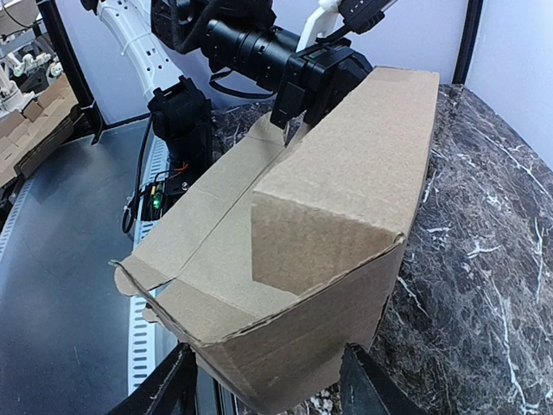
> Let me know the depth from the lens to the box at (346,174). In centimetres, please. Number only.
9.7
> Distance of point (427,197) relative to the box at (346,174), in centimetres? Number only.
39.8
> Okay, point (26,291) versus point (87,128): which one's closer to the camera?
point (26,291)
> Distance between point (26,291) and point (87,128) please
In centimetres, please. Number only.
46.6
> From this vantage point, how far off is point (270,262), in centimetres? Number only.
10.6
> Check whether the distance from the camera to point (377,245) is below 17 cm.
Yes.
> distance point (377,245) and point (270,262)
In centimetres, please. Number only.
4.0
